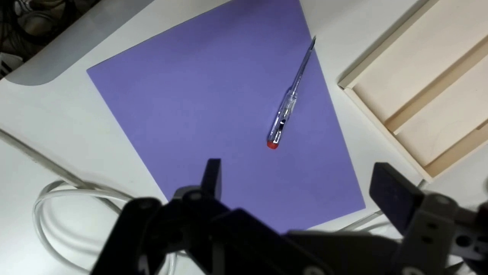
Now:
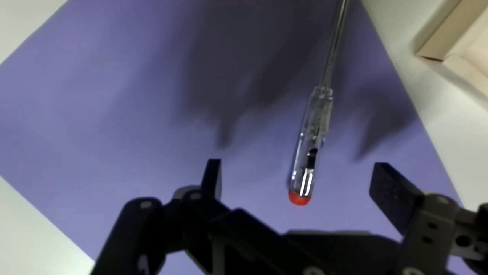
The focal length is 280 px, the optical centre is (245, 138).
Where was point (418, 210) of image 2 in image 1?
on the gripper
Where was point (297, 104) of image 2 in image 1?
[279, 97]
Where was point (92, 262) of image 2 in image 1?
[145, 168]
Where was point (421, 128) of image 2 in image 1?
[336, 120]
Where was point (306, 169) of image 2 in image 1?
[278, 130]
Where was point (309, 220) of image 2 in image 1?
[274, 160]
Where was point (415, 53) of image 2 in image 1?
[337, 83]
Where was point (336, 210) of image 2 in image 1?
[289, 157]
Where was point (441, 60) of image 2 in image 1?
[343, 89]
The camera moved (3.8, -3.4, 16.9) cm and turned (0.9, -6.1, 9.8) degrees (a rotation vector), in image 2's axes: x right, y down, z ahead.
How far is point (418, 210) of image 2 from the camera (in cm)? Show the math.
Same point in image 1: it moves with the camera, so can't triangulate
Depth by eye ≈ 10.1 cm
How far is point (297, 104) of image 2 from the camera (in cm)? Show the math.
Same point in image 1: (279, 97)
Lens distortion: small
With the camera's turn undone = (279, 97) rotated by (-0.9, 6.1, -9.8) degrees = (302, 93)
Parallax in y = 93 - 104 = -11 px
Pixels from centre = 93 - 138 = -45 px
Depth = (focal length · move down - pixels from centre · move ahead) / parallax = (280 · (-3.4) - (-45) · 16.9) / (-11) = (-952 - (-760.5)) / (-11) = -191.5 / (-11) = 17.4 cm
